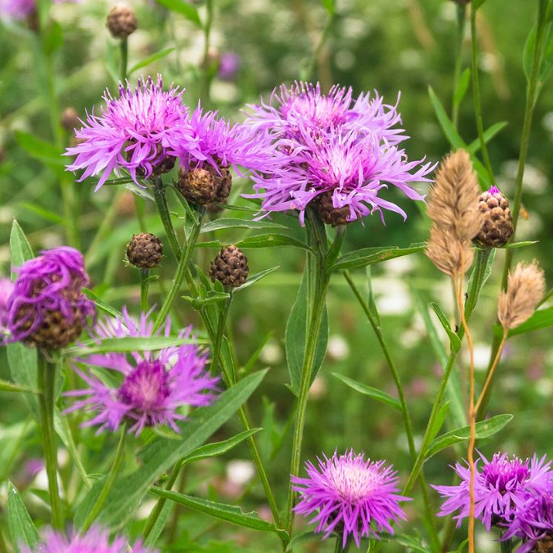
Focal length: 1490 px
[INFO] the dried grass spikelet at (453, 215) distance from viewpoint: 36.5 cm
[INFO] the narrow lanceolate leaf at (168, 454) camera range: 35.6 cm
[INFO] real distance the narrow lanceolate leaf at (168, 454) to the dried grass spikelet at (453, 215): 9.0 cm
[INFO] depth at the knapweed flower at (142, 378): 36.8 cm
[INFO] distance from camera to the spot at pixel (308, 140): 40.6 cm
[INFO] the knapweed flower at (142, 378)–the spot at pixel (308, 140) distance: 8.3 cm
